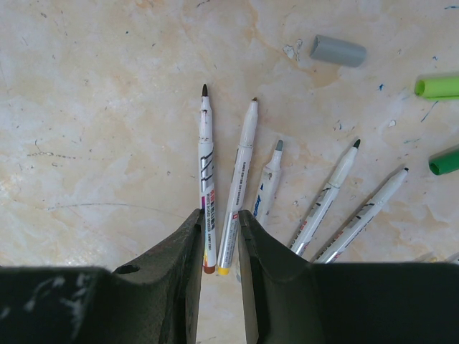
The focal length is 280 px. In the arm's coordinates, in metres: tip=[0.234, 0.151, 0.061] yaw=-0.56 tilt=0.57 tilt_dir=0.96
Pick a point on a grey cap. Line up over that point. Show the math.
Grey cap: pixel (338, 51)
Going straight down, the gripper lands at: (220, 182)
Gap right in the picture ≈ 0.068 m
Gap up in the picture ≈ 0.084 m
Picture right, in the arm's axes = (cos(yaw), sin(yaw)) = (cos(-0.56), sin(-0.56)) = (0.847, -0.531)
Picture up, in the arm's axes = (-sin(yaw), cos(yaw)) = (0.531, 0.847)
Move = gap right × picture right + gap up × picture up = 0.068 × (0.847, -0.531) + 0.084 × (0.531, 0.847) = (0.102, 0.035) m
Target = tip + move = (0.234, 0.151) + (0.102, 0.035) = (0.336, 0.186) m
Distance to move = √(0.102² + 0.035²) = 0.108 m
Already lined up (within 0.02 m)? 0.108 ≥ 0.02, so no
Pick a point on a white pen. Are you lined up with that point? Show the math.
White pen: pixel (374, 207)
Going straight down, the gripper lands at: (220, 182)
Gap right in the picture ≈ 0.108 m
Gap up in the picture ≈ -0.016 m
Picture right, in the arm's axes = (cos(yaw), sin(yaw)) = (cos(-0.56), sin(-0.56)) = (0.847, -0.531)
Picture up, in the arm's axes = (-sin(yaw), cos(yaw)) = (0.531, 0.847)
Move = gap right × picture right + gap up × picture up = 0.108 × (0.847, -0.531) + (-0.016) × (0.531, 0.847) = (0.083, -0.071) m
Target = tip + move = (0.234, 0.151) + (0.083, -0.071) = (0.317, 0.080) m
Distance to move = √(0.083² + (-0.071)²) = 0.109 m
Lined up (within 0.02 m)? 0.109 ≥ 0.02, so no
